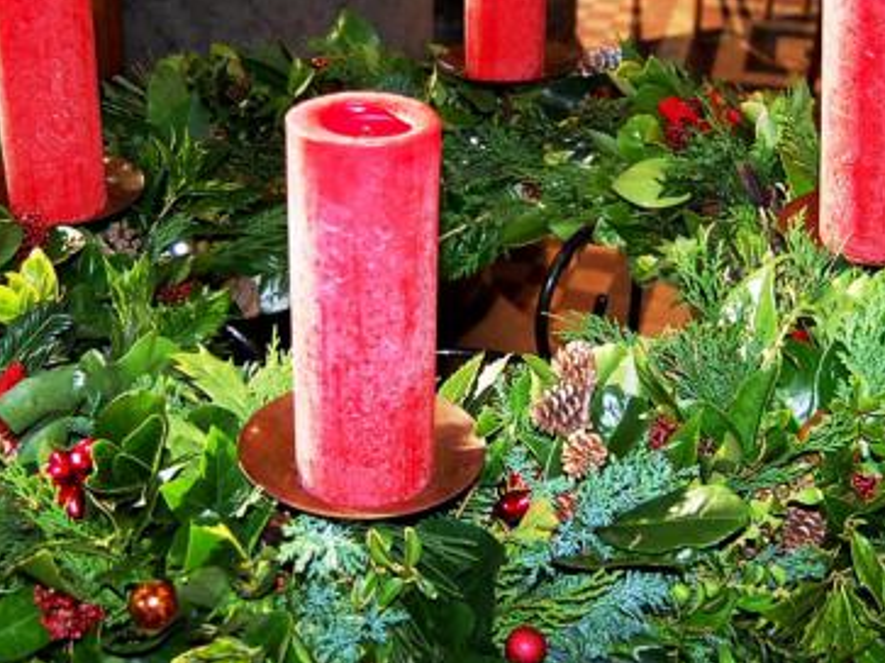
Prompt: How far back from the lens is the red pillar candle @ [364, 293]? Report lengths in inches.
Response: 40.6 inches.

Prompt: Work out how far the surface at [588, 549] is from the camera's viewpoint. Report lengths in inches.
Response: The depth is 47.6 inches.

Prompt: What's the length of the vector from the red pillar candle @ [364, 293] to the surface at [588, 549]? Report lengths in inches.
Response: Looks like 9.7 inches.

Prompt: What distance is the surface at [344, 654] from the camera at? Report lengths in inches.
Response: 46.0 inches, roughly.

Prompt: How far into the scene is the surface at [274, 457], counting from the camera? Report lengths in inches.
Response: I'd estimate 44.5 inches.

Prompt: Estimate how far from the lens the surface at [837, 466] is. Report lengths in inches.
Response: Roughly 48.7 inches.

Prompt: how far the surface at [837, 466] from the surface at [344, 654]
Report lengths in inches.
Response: It's about 10.9 inches.

